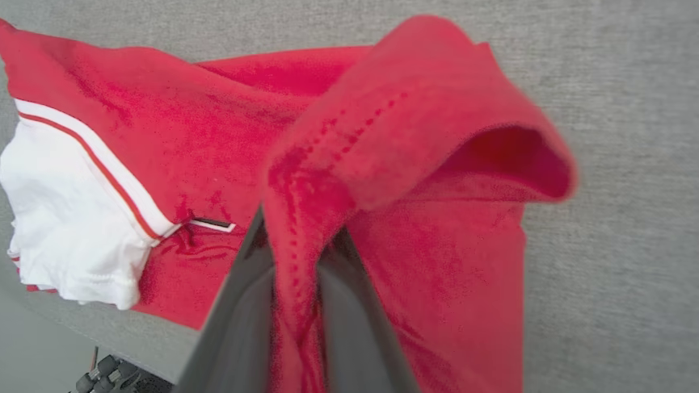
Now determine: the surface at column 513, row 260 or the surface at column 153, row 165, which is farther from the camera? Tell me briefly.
Probably the surface at column 153, row 165.
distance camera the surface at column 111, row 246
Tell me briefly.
Estimated at 0.198 meters.
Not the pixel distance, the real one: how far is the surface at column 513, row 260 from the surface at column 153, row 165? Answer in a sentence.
I get 0.171 meters.
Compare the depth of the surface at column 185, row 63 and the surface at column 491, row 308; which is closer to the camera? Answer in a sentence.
The surface at column 491, row 308 is nearer the lens.
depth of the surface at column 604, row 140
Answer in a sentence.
The camera is 0.144 meters from the surface at column 604, row 140.
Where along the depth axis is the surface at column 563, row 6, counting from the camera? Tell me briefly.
Depth: 0.147 meters.
